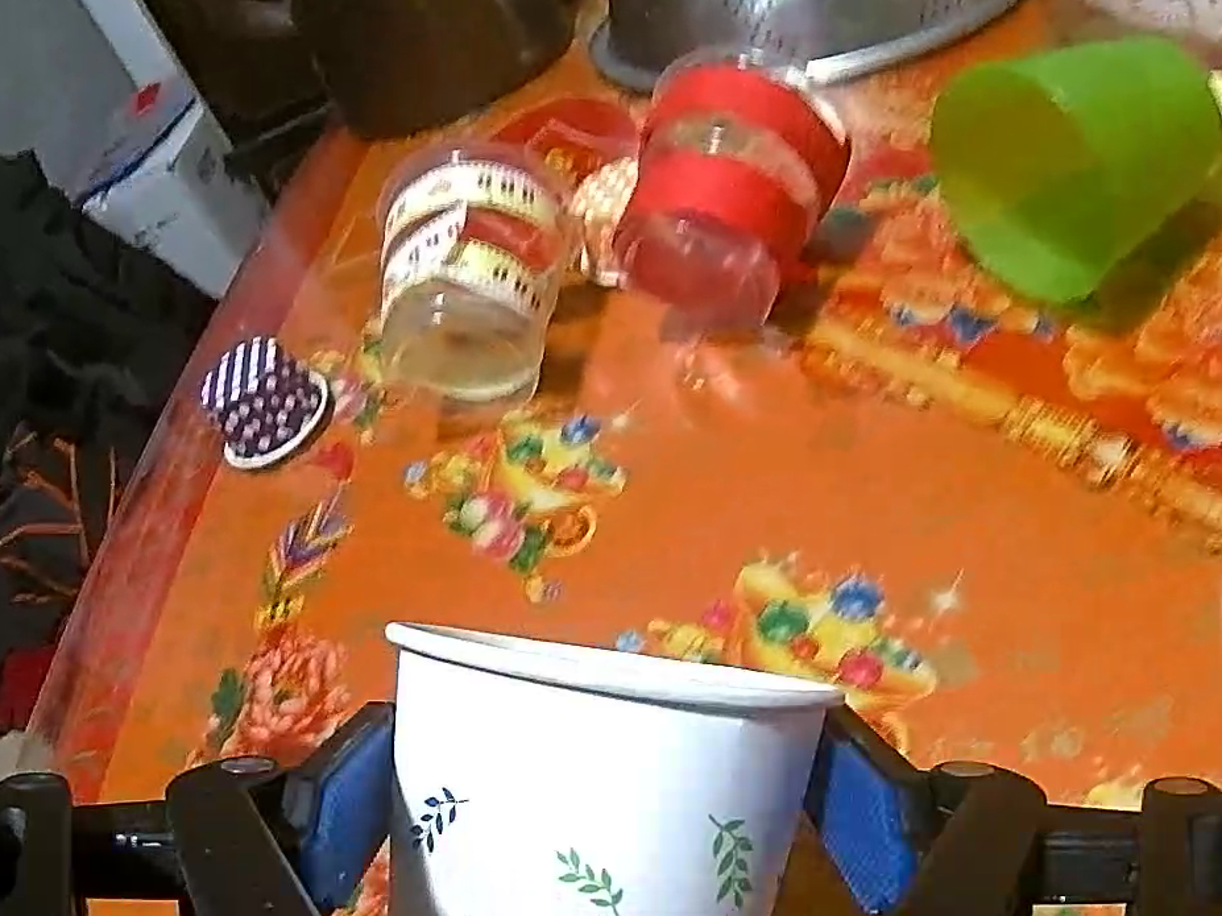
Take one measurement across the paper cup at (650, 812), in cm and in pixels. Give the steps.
Physical size ~ 5.0 cm
Edges: (393, 812), (800, 812)
Size in the image = 800 - 393 = 407 px
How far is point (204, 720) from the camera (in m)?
0.284
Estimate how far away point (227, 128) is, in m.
1.164
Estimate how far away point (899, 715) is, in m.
0.208
